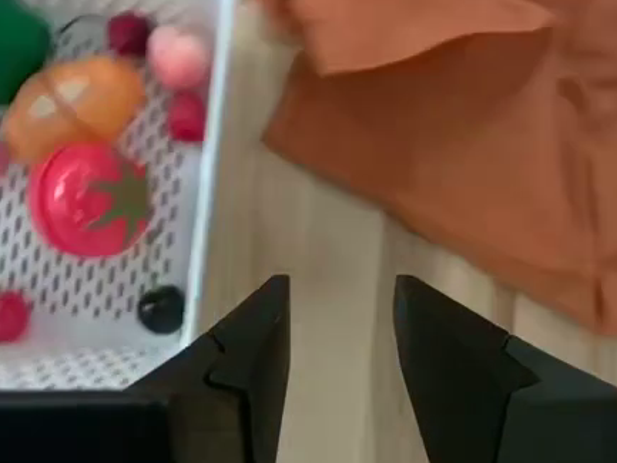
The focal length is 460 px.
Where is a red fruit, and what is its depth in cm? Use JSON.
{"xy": [91, 212], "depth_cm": 19.9}
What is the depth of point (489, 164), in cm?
25.1
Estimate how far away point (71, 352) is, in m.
0.243
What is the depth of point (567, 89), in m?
0.277
